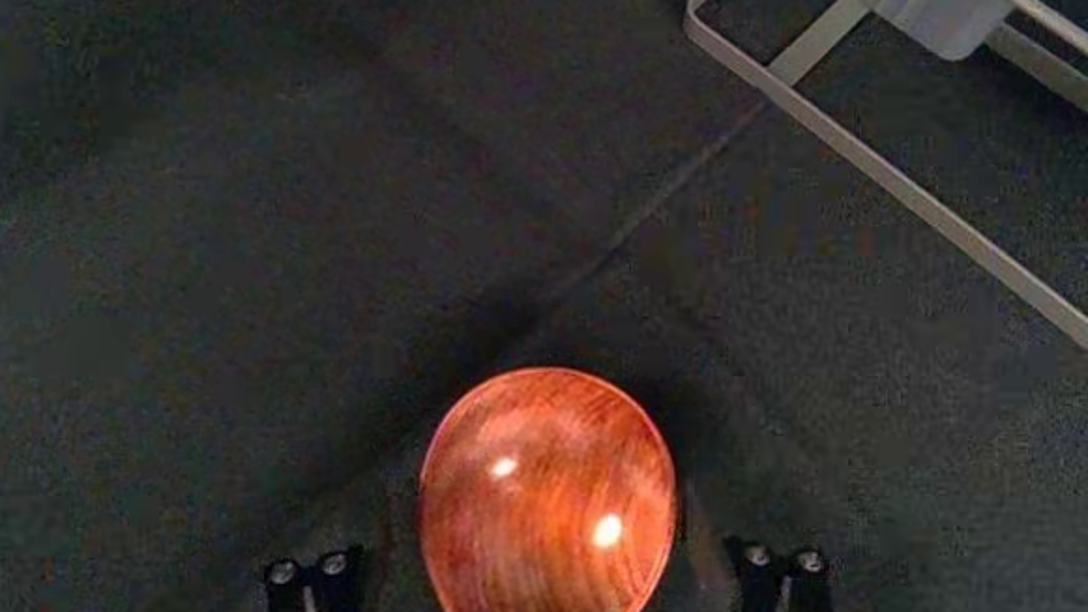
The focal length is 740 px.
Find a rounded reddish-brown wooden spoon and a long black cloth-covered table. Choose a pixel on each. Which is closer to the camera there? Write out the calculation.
Rounded reddish-brown wooden spoon: at (545, 513), depth: about 16.5 cm
Long black cloth-covered table: at (360, 285), depth: about 22.2 cm
Comparison: 16.5 < 22.2
Closer to the camera: rounded reddish-brown wooden spoon
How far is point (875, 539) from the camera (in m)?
0.189
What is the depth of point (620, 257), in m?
0.218
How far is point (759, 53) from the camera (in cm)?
23.5
